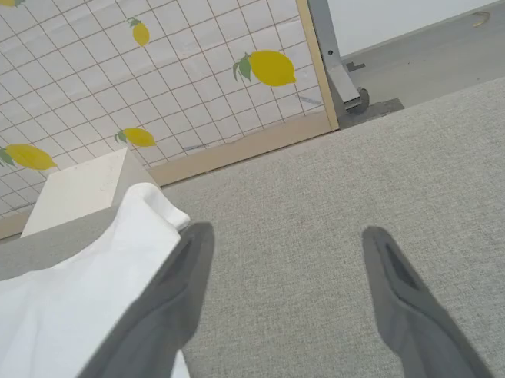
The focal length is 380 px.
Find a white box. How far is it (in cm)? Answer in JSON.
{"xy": [86, 190], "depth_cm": 81.2}
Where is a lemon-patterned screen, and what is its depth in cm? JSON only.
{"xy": [50, 63], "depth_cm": 72.2}
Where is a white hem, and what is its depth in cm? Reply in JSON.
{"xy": [36, 354], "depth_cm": 22.3}
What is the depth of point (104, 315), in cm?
22.4
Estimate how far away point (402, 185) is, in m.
0.256
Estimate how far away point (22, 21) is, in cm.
66.1
